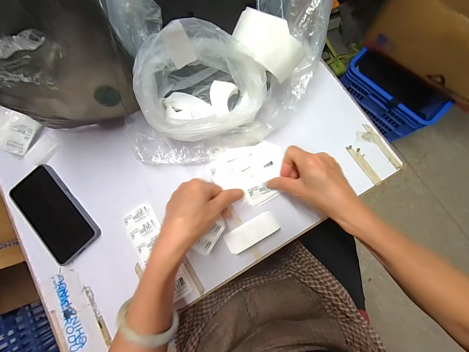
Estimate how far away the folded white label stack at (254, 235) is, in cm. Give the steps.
Edges: (227, 247), (275, 218)
Real span across the line of sight ≈ 8.7 cm
Span in the image = √((275 - 227)² + (247 - 218)²) = 56 px
Focal length ≈ 200 px
Depth = focal length · real span / span in the image = 200 · 8.7 / 56 = 31.1 cm
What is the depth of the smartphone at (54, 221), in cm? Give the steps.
Edges: (24, 177), (83, 251)
Real span across the line of sight ≈ 15.9 cm
Span in the image = √((83 - 24)² + (251 - 177)²) = 95 px
Depth = focal length · real span / span in the image = 200 · 15.9 / 95 = 33.5 cm
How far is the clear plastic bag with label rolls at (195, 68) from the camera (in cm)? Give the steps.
Edges: (132, 80), (266, 79)
Real span across the line of sight ≈ 18.9 cm
Span in the image = √((266 - 132)² + (80 - 79)²) = 134 px
Depth = focal length · real span / span in the image = 200 · 18.9 / 134 = 28.2 cm
